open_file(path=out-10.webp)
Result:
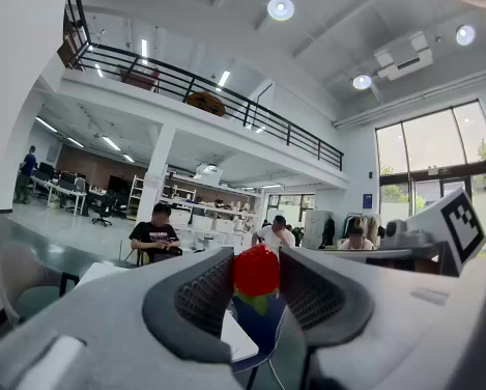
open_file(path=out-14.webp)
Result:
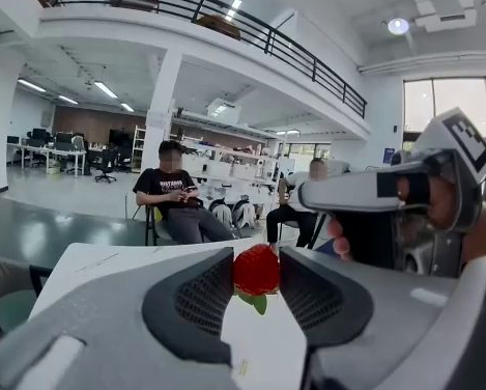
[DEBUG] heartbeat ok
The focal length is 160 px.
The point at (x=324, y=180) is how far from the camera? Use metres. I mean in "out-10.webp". 4.1 m.
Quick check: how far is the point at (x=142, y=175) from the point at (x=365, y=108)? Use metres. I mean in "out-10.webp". 9.2 m.
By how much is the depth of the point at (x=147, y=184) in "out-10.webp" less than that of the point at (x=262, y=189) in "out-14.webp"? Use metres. 1.2 m.
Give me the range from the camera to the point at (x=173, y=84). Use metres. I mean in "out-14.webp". 1.6 m.
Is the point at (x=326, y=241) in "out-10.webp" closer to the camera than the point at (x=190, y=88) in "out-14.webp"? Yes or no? No.
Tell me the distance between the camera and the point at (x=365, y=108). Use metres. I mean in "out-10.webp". 4.0 m.
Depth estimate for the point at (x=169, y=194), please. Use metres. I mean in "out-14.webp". 1.2 m.
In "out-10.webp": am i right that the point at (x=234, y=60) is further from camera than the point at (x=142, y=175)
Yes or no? No.
